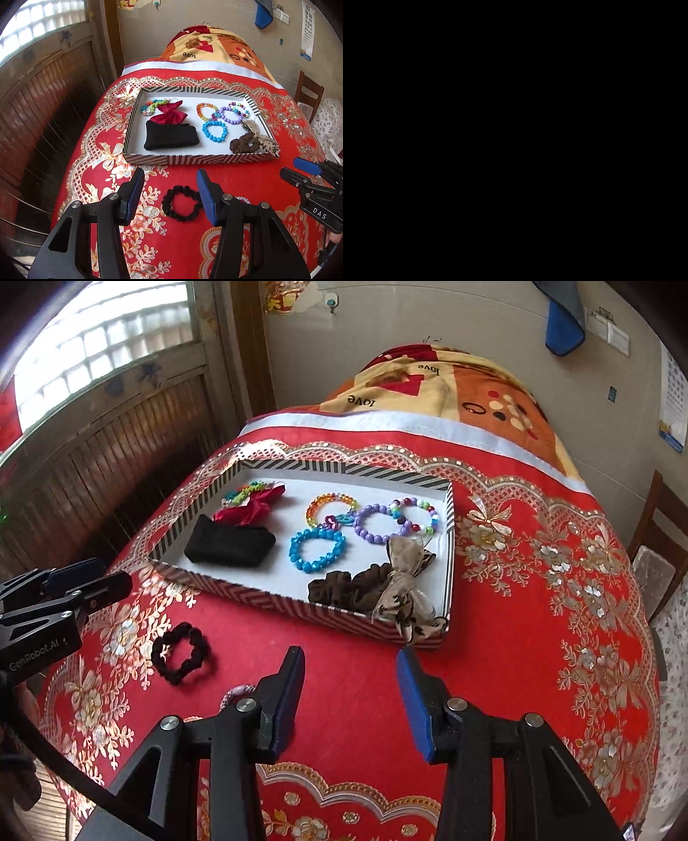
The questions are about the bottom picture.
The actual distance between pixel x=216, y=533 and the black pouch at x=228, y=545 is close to 1.0 in.
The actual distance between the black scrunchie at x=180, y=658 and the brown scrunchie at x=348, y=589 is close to 6.9 in.
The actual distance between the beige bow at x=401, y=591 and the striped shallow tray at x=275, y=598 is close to 4.0 in.
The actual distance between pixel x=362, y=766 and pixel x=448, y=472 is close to 14.6 in.
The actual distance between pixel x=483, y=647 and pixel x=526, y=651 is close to 1.8 in.
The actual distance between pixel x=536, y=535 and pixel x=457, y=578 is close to 6.7 in.
